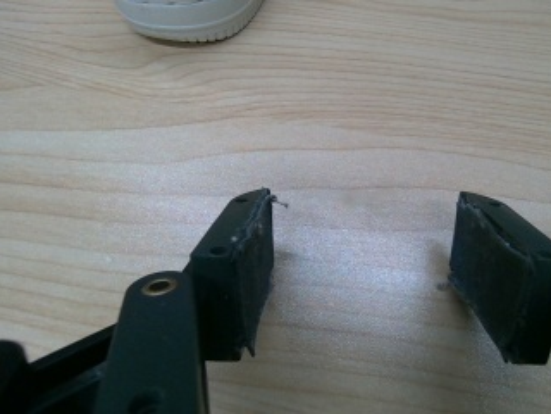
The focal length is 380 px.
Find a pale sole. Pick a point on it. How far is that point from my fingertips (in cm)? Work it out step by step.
Where the fingertips would meet: pixel (363, 228), depth ≈ 11.2 cm
Pale sole: pixel (188, 18), depth ≈ 14.5 cm
Ahead = object depth − fingertip depth = 14.5 − 11.2 = 3.3 cm
Right of the fingertips ≈ -6.5 cm
Down from the fingertips ≈ -8.0 cm
Straight-line distance = √(ahead² + right² + down²) = √(3.3² + (-6.5)² + (-8.0)²) = 10.8 cm
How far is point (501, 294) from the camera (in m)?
0.072
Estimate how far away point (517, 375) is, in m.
0.095
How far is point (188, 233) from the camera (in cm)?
11.3
